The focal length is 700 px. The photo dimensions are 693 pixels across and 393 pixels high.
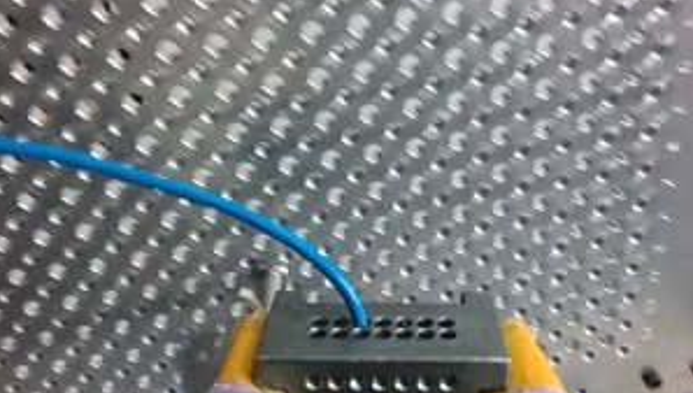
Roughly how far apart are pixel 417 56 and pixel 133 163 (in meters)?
0.137

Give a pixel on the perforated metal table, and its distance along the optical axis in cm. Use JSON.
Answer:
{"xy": [529, 112], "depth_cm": 32.2}

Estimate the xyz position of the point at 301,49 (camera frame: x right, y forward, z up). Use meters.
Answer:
(-0.019, 0.302, 0.062)

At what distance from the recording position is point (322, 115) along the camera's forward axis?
0.319 metres

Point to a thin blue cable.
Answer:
[112, 166]

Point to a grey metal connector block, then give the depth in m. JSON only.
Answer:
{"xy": [380, 340], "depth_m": 0.117}

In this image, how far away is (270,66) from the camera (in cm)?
30.5

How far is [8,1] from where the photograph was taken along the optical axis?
28.8cm

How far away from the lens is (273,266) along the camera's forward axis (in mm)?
355

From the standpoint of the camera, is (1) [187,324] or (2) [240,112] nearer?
(2) [240,112]

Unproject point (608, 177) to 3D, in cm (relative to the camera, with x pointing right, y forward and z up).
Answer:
(12.9, 34.1, 0.9)

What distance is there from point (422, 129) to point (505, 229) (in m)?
0.073

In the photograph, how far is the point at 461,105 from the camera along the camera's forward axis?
0.318 meters

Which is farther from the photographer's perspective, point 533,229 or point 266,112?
point 533,229

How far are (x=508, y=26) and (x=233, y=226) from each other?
158 millimetres

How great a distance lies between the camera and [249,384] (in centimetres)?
11.4

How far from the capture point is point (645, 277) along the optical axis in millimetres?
372

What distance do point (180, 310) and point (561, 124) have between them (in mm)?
213

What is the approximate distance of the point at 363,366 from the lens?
113 mm

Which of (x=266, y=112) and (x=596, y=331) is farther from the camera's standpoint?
(x=596, y=331)
